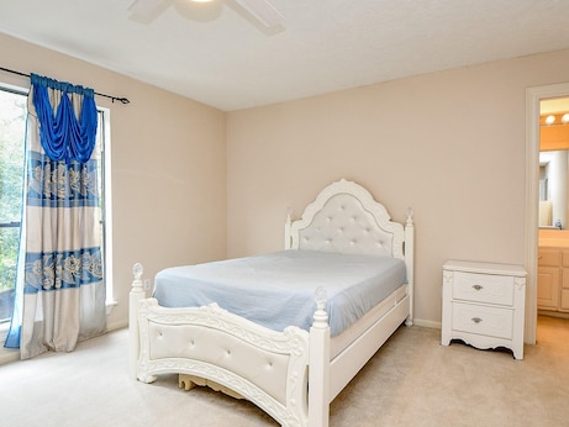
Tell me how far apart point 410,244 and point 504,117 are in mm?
1469

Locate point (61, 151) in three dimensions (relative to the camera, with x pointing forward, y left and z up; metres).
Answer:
(2.99, 1.88, 0.52)

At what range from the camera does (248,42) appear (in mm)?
2934

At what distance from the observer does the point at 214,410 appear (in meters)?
2.14

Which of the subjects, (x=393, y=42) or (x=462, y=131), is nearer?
(x=393, y=42)

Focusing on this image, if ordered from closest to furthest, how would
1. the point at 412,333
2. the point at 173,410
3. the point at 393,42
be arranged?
the point at 173,410 < the point at 393,42 < the point at 412,333

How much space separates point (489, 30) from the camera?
272cm

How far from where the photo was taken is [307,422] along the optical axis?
1789 mm

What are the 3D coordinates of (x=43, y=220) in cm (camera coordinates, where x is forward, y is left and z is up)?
(293, 198, -6)

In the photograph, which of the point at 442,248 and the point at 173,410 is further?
the point at 442,248

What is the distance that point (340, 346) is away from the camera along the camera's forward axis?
206cm

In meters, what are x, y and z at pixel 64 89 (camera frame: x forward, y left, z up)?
(3.06, 1.89, 1.06)

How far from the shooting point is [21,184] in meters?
3.00

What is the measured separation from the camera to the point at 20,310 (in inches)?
112

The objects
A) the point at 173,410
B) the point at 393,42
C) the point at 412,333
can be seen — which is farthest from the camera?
the point at 412,333

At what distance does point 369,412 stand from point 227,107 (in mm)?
4004

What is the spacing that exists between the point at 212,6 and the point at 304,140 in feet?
7.15

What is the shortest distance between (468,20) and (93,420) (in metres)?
3.59

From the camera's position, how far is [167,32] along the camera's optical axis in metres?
2.77

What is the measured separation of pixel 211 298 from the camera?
7.61ft

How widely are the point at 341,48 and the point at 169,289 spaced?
7.85 feet

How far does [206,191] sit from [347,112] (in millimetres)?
2042

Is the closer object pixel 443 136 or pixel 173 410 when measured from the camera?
pixel 173 410
